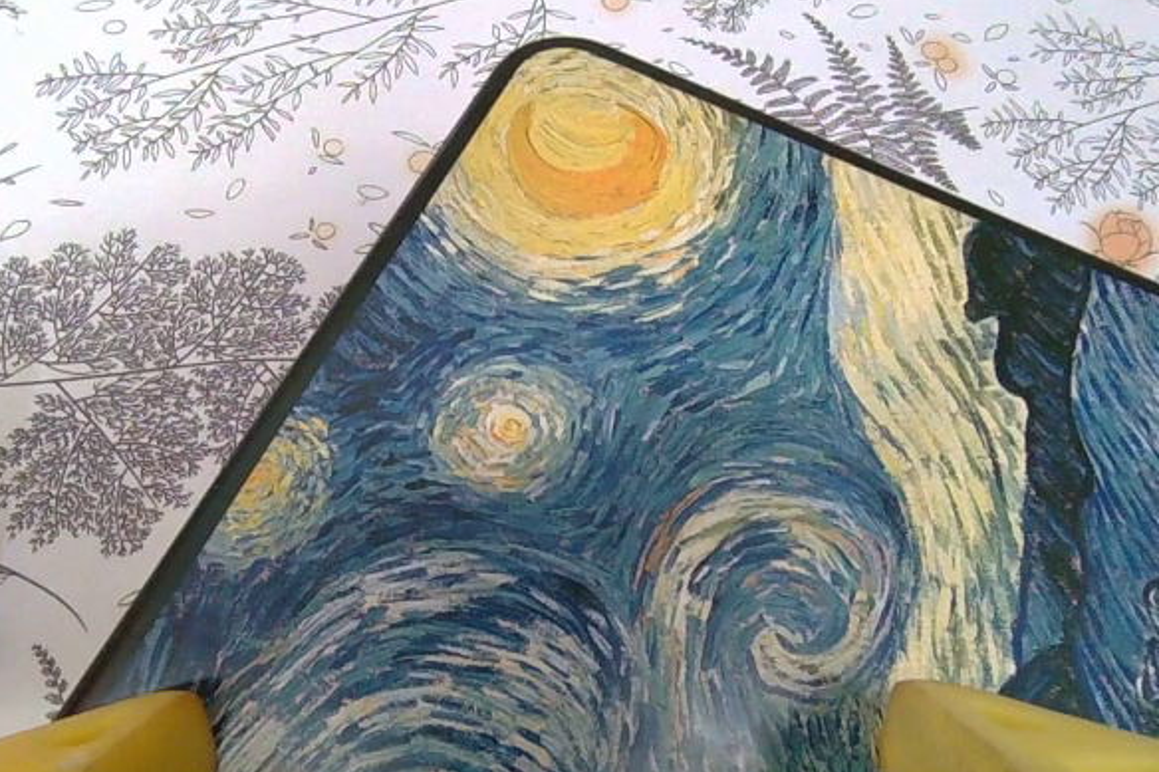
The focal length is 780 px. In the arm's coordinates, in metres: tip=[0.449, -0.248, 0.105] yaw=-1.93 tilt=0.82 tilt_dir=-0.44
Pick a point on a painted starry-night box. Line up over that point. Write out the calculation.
Painted starry-night box: at (693, 433)
Where the gripper would land: (543, 728)
Error right in the image ≈ 0.023 m
Error up in the image ≈ 0.039 m
Image right, in the arm's axes = (cos(yaw), sin(yaw)) = (cos(-1.93), sin(-1.93)) = (-0.352, -0.936)
Image up, in the arm's axes = (-sin(yaw), cos(yaw)) = (0.936, -0.352)
Move = error right × image right + error up × image up = 0.023 × (-0.352, -0.936) + 0.039 × (0.936, -0.352) = (0.028, -0.035) m
New position = tip + move = (0.449, -0.248) + (0.028, -0.035) = (0.477, -0.283) m
Distance to move = √(0.028² + (-0.035)²) = 0.045 m
Lined up already (within 0.02 m)? 0.045 ≥ 0.02, so no
